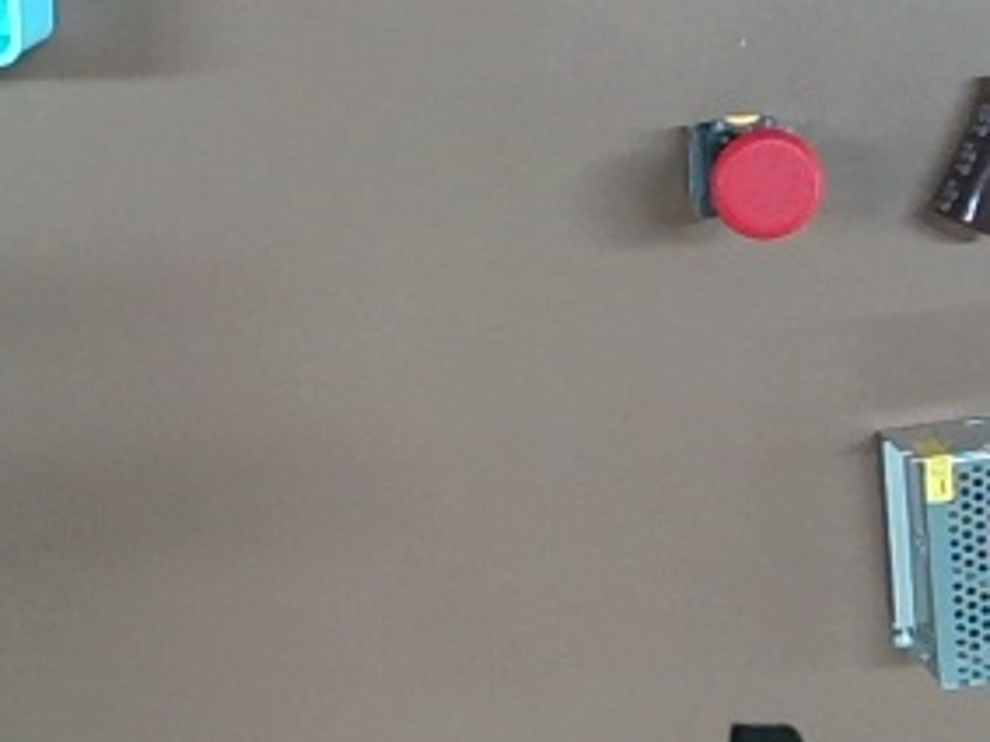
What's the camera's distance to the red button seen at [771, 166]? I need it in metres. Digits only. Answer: 0.473
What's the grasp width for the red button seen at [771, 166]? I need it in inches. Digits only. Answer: 1.5
